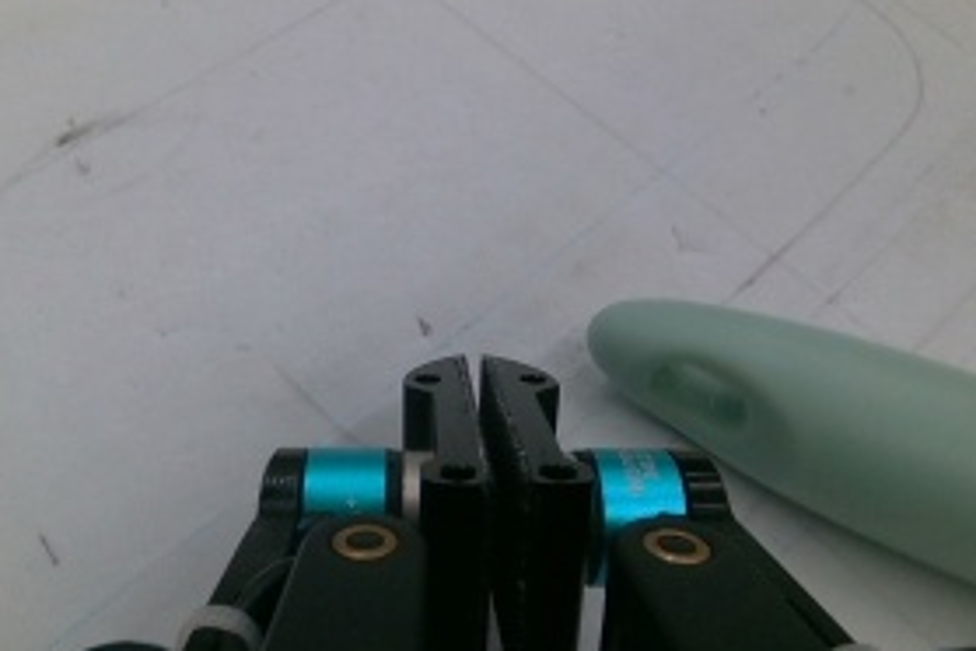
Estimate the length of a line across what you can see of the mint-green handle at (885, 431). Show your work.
Real size ≈ 2.5 cm
Edges: (847, 527), (915, 358)
Apparent size = √((915 - 847)² + (527 - 358)²) = 182 px
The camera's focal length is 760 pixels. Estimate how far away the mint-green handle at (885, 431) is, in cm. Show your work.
Distance = focal length · real size / apparent size = 760 · 2.5 / 182 = 10.4 cm
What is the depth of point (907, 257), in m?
0.130
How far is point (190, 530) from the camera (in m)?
0.110
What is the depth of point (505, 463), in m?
0.082
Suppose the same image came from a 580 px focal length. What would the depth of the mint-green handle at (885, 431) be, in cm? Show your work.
Distance = focal length · real size / apparent size = 580 · 2.5 / 182 = 8.0 cm
